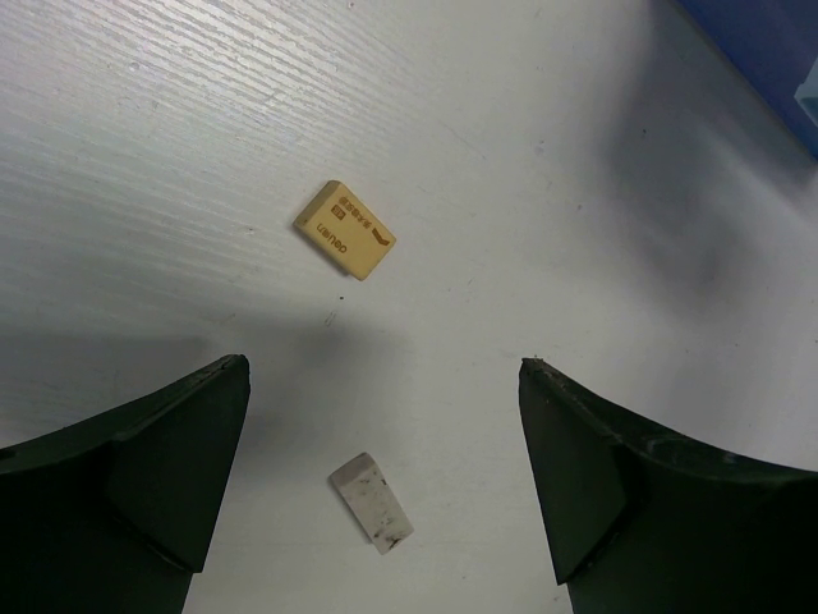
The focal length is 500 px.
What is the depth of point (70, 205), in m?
0.152
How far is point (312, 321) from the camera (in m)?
0.203
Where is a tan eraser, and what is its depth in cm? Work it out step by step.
Location: (336, 220)
Opposite edges: (313, 200), (380, 258)
Span in pixels = √((380 − 313)² + (258 − 200)²) = 89 px
Real span ≈ 3.3 cm
Depth = focal length × real span ÷ span in pixels = 500 × 3.3 ÷ 89 = 18.5 cm
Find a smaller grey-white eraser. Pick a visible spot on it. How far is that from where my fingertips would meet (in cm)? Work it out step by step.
Where the fingertips would meet: at (381, 368), depth ≈ 14.9 cm
Smaller grey-white eraser: at (359, 480), depth ≈ 22.8 cm
Forward = object depth − fingertip depth = 22.8 − 14.9 = 7.9 cm
Right of the fingertips ≈ -1.3 cm
Down from the fingertips ≈ 6.0 cm
Distance = √(forward² + right² + down²) = √(7.9² + (-1.3)² + 6.0²) = 10.0 cm
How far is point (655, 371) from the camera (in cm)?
33.2
